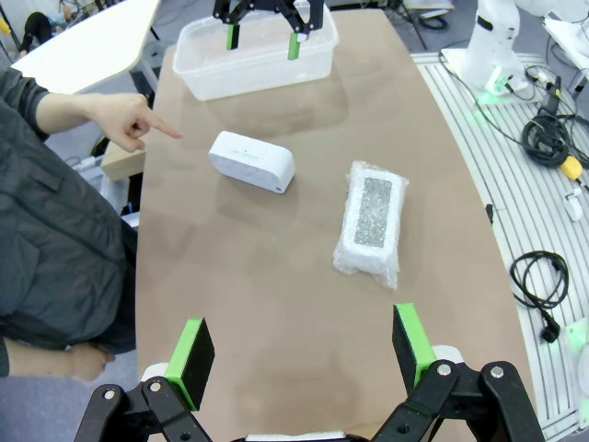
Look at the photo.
pixel x=361, y=381 depth (from camera):
0.420 m.
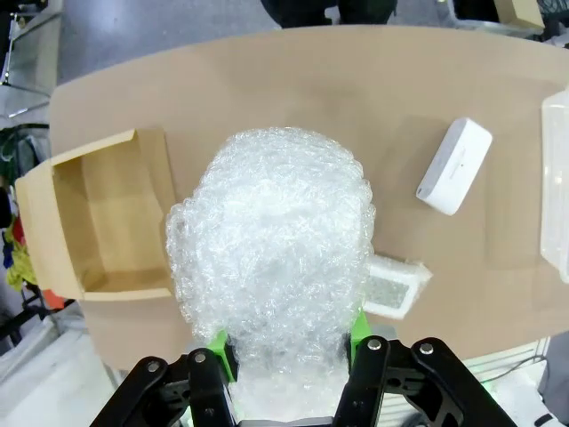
pixel x=231, y=334 depth (from camera):
0.124 m.
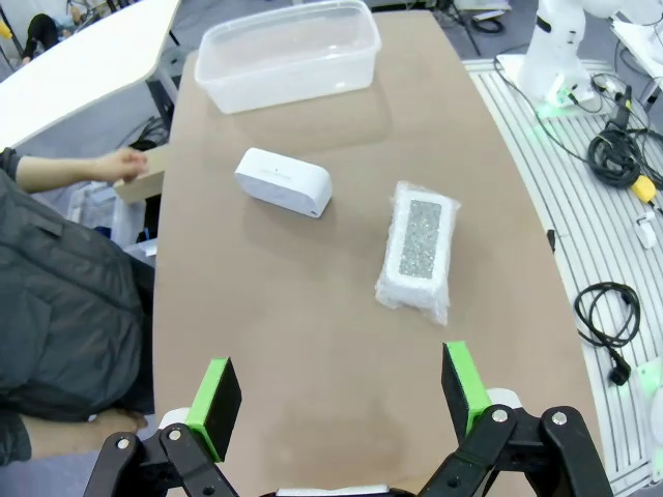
pixel x=104, y=410 depth (from camera):
0.570 m.
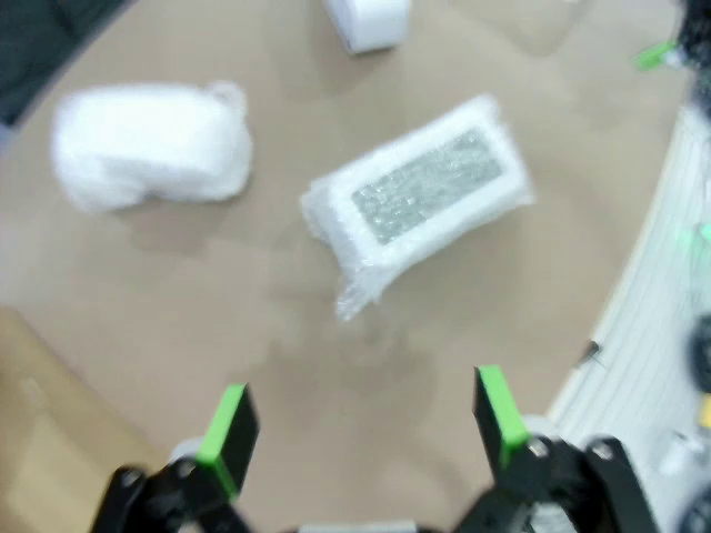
pixel x=562, y=20 depth (from camera):
0.365 m.
